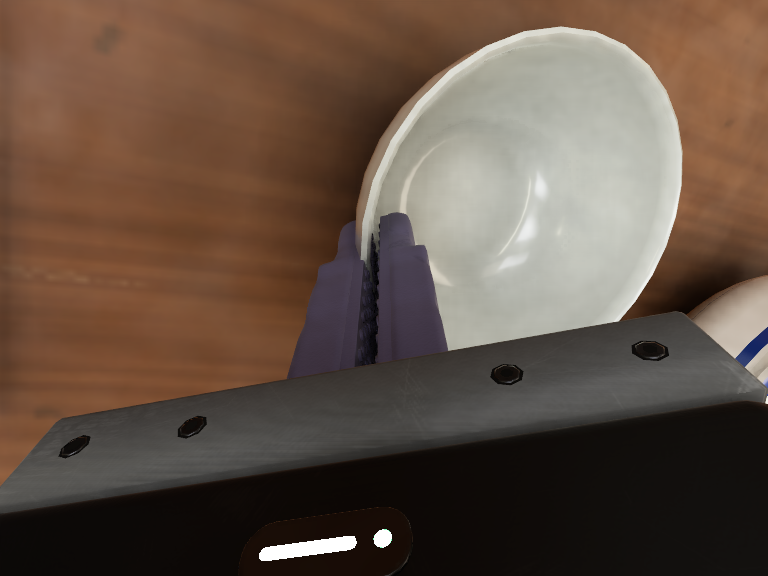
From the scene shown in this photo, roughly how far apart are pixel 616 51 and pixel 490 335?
0.12m

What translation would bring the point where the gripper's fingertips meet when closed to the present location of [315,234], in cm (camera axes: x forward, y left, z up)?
(1.4, 2.9, 0.6)

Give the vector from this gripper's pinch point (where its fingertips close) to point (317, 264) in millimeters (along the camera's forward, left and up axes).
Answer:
(20, 28, -7)

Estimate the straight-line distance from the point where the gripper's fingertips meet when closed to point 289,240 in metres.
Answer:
0.04

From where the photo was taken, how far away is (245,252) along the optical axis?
19.1 cm

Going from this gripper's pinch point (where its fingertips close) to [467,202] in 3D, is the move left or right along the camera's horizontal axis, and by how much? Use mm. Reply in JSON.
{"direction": "right", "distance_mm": 40}

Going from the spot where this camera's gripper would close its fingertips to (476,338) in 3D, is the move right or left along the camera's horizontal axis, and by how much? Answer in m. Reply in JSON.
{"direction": "right", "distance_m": 0.044}

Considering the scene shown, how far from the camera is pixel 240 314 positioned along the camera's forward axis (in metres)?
0.20

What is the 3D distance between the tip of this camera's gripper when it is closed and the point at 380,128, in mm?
50

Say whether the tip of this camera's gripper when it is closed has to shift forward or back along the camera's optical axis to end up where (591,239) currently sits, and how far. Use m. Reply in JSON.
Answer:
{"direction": "forward", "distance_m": 0.025}

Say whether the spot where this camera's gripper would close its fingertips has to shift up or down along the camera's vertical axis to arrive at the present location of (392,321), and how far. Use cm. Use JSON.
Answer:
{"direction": "down", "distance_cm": 2.6}

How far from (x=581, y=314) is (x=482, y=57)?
12.3 cm

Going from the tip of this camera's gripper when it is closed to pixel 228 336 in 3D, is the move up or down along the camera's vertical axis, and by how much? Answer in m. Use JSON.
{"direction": "down", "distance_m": 0.039}

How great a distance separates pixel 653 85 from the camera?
0.15 meters

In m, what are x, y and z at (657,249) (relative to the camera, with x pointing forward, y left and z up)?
(0.186, -0.112, 0.016)

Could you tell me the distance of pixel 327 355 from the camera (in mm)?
101

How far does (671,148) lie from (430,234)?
0.325ft

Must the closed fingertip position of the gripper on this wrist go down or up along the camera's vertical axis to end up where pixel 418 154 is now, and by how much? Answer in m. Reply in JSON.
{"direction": "up", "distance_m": 0.039}

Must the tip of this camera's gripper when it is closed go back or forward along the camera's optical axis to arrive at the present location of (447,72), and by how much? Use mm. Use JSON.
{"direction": "back", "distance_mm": 55}

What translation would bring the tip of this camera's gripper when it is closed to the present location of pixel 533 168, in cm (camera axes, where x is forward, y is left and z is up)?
(2.8, -7.2, 3.8)
